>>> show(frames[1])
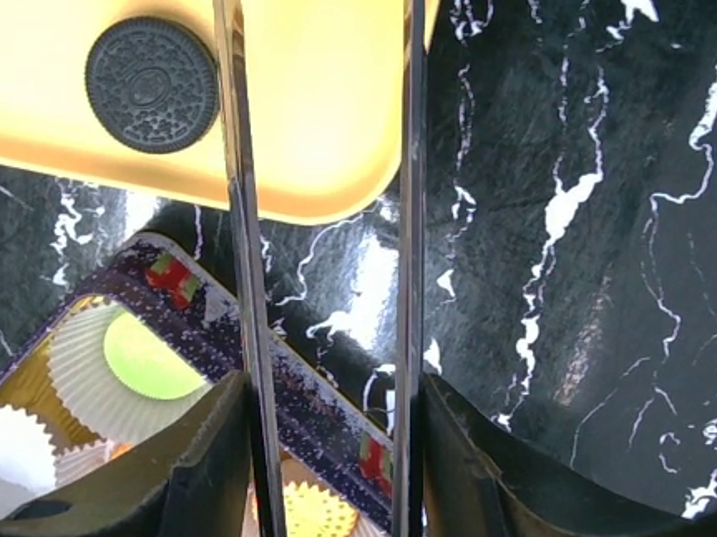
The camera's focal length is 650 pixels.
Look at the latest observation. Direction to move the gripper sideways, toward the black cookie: left.
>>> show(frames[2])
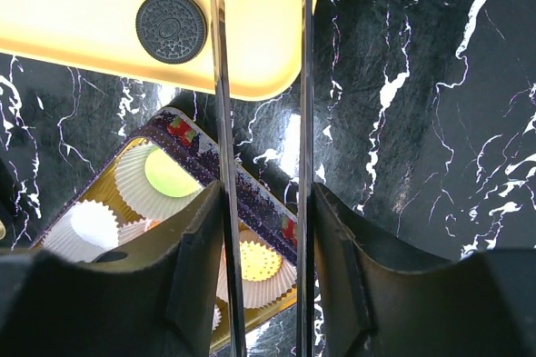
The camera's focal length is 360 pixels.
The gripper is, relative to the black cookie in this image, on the right.
